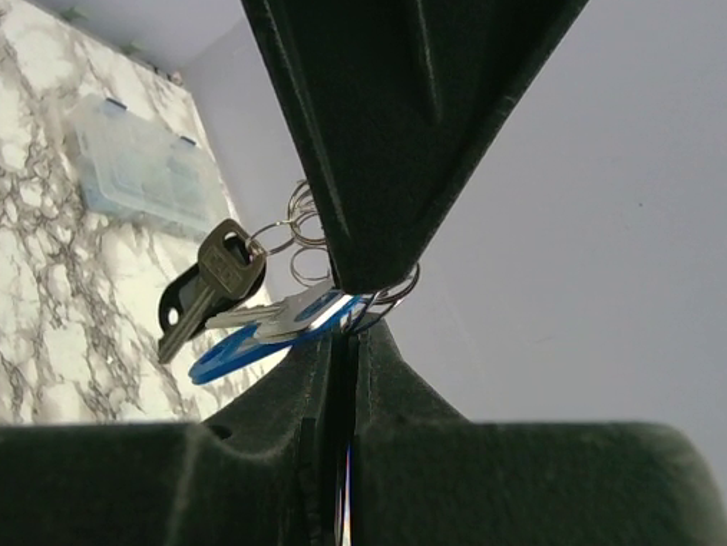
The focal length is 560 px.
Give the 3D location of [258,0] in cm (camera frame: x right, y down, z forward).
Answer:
(-1.5, -3.9, 7.9)

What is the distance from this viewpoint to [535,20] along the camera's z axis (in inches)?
3.37

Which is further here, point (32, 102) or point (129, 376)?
point (32, 102)

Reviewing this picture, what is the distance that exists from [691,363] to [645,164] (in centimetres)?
23.0

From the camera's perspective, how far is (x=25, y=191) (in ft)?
1.725

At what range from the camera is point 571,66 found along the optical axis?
2.245 feet

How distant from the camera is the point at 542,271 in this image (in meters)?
0.680

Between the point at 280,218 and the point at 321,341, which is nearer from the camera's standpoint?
the point at 321,341

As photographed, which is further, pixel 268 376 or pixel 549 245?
pixel 549 245

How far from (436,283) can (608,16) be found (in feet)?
1.293

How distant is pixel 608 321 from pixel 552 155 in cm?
21.2

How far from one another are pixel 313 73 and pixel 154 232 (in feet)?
2.043

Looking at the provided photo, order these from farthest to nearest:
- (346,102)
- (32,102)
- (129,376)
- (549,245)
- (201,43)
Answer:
(201,43)
(549,245)
(32,102)
(129,376)
(346,102)

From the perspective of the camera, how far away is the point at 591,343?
0.649 m

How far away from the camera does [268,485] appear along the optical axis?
47mm

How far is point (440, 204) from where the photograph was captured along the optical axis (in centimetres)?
10.2

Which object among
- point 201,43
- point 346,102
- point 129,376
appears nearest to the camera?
point 346,102

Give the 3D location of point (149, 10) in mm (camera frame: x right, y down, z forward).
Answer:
(-315, -387, 815)

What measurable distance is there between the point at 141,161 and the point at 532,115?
476 mm

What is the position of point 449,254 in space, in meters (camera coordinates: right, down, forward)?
(0.112, -0.025, 0.729)

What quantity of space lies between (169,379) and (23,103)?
1.058 ft

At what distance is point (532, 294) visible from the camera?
2.238 ft

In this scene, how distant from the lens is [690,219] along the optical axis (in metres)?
0.617
